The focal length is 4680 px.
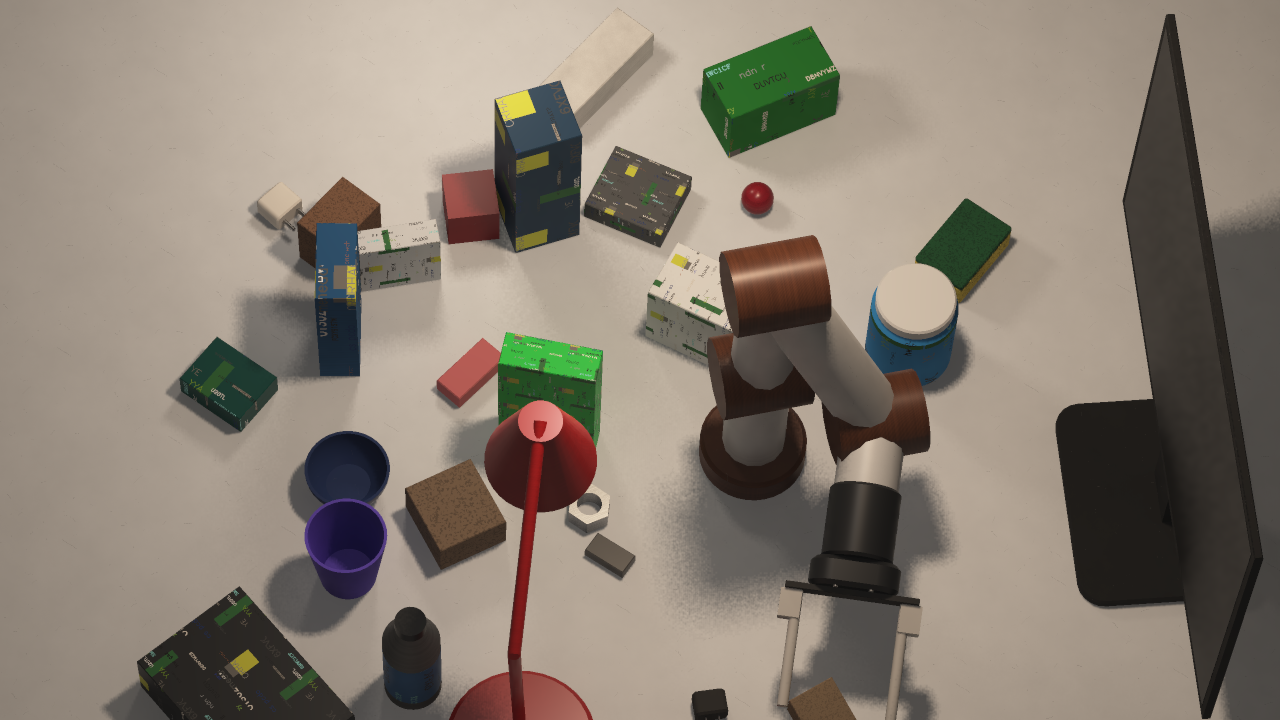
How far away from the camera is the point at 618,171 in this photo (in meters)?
4.748

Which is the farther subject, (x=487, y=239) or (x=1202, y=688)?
(x=487, y=239)

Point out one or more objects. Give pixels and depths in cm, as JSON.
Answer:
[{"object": "block", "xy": [469, 373], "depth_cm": 464.3}]

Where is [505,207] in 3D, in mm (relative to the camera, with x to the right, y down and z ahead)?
(-135, -153, 4709)

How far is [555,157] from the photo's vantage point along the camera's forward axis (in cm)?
458.9

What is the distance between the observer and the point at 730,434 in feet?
14.944

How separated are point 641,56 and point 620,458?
454 mm

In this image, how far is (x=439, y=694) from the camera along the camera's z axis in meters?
4.501

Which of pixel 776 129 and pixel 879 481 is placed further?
pixel 776 129

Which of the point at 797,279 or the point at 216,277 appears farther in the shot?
the point at 216,277

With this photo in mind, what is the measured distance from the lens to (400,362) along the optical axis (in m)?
4.670

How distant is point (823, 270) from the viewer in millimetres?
4261

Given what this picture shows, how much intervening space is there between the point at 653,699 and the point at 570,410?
0.290 metres

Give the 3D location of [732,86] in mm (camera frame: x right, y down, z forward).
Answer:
(94, -277, 4738)

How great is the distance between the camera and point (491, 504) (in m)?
4.551

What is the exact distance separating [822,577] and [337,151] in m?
0.738

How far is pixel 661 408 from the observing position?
465.3 centimetres

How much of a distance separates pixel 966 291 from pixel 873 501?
374mm
